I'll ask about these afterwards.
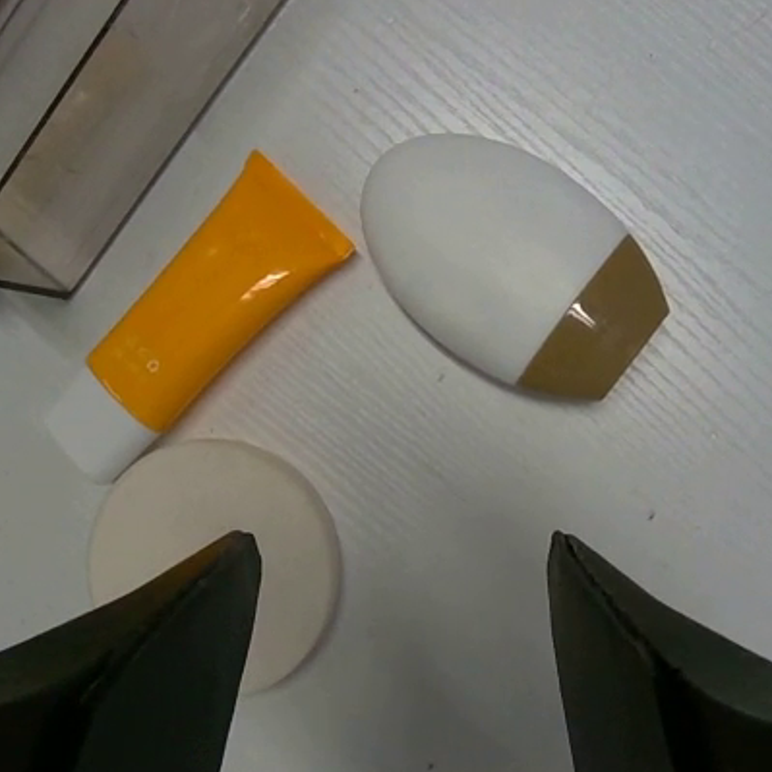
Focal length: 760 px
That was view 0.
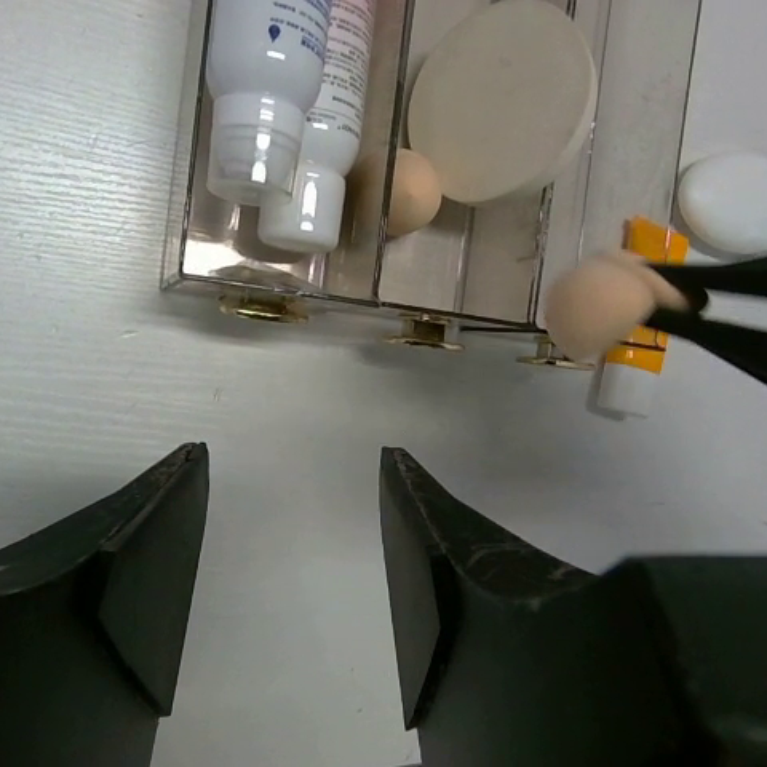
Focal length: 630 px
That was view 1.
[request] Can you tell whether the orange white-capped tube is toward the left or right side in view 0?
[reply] Left
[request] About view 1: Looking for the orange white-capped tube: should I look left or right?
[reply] Right
